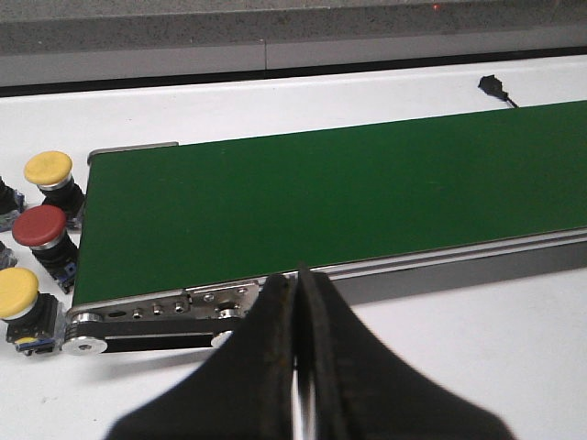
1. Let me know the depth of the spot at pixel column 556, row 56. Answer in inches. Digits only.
26
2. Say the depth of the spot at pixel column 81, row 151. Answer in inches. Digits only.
20
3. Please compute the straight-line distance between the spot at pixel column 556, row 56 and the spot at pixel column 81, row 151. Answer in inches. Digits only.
26
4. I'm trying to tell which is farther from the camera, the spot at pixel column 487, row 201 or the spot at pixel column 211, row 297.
spot at pixel column 487, row 201
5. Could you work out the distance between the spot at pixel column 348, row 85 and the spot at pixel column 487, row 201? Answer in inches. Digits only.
11
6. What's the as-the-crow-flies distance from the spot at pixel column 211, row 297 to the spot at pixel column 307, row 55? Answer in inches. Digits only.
15
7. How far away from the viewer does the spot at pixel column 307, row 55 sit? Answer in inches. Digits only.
23
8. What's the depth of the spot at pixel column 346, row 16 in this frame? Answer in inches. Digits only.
21
